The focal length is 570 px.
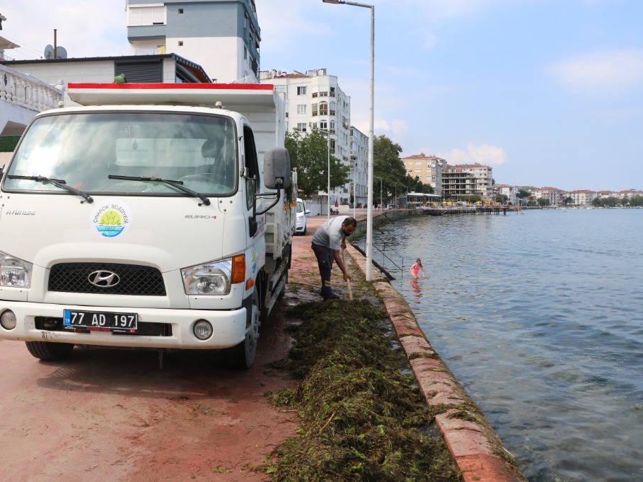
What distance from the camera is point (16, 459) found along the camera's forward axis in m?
3.64

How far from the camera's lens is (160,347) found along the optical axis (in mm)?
4586

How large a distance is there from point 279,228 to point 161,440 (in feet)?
12.2

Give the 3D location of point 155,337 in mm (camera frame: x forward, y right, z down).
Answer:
(4492, -1313, 763)

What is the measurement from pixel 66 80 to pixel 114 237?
66.2 feet

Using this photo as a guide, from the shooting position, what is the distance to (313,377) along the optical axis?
200 inches

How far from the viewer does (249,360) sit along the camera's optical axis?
220 inches

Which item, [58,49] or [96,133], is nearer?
[96,133]

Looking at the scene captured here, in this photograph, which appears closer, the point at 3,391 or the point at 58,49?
the point at 3,391

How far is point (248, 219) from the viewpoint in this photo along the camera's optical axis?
16.5ft

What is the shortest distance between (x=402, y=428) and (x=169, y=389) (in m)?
2.10

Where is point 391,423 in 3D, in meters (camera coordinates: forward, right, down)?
(4.36, 0.53, 1.39)

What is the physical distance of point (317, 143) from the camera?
52313mm

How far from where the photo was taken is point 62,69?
71.6ft

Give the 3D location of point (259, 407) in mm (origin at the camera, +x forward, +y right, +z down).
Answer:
(4778, -522, 1396)

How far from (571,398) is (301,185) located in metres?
47.6

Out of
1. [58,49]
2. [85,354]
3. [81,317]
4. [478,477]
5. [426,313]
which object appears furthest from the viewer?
[58,49]

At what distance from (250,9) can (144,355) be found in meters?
47.5

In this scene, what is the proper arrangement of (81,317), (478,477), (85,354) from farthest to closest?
(85,354), (81,317), (478,477)

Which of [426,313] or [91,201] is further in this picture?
[426,313]

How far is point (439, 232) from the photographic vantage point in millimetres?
48850

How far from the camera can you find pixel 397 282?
16.4 metres

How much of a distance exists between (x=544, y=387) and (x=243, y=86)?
507 centimetres
